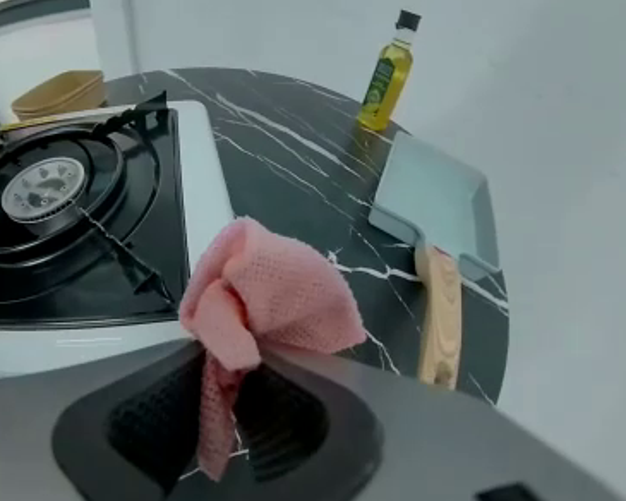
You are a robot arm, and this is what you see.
far object the point at <446, 254> vs the point at <338, 21>: The point at <338, 21>
farther from viewpoint the point at <172, 215> vs the point at <84, 71>: The point at <84, 71>
the point at <242, 0>–the point at <172, 215> distance: 817 mm
viewer distance to the point at <367, 134>: 447 mm
the point at <242, 0> depth (from camera): 538 mm
depth of the point at <235, 309>: 95 mm
Euclidean distance the point at <338, 21> to the point at <235, 309>: 941 mm
